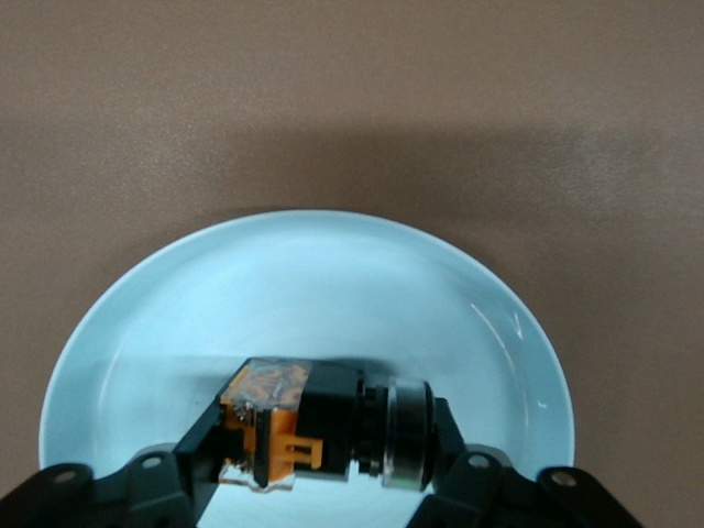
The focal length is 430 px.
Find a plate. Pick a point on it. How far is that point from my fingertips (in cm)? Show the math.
Where the fingertips would meet: at (328, 429), depth ≈ 16.4 cm
Plate: at (370, 292), depth ≈ 14.6 cm
Ahead = object depth - fingertip depth = 14.6 - 16.4 = -1.8 cm
Right of the fingertips ≈ 1.5 cm
Down from the fingertips ≈ -5.4 cm
Straight-line distance = √(ahead² + right² + down²) = √((-1.8)² + 1.5² + (-5.4)²) = 5.9 cm
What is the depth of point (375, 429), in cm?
12.9
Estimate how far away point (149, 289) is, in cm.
13.9
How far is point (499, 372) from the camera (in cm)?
15.4
